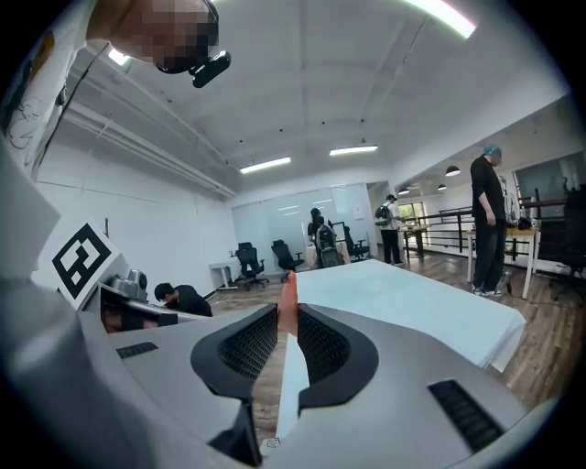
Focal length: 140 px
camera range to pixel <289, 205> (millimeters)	4084
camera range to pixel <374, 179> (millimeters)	3948
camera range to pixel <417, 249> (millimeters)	2985
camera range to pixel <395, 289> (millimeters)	581
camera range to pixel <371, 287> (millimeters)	691
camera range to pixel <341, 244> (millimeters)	3070
